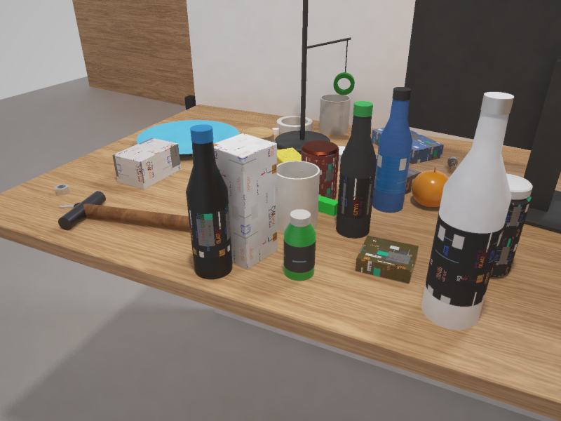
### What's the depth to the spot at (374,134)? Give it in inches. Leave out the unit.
47.4

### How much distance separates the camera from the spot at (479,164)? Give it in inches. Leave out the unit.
20.2

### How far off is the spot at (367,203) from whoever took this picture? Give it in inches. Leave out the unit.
30.5

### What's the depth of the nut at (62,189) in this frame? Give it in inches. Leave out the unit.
37.2

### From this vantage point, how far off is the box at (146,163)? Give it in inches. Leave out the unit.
37.9

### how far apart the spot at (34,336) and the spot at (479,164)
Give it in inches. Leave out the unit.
75.4

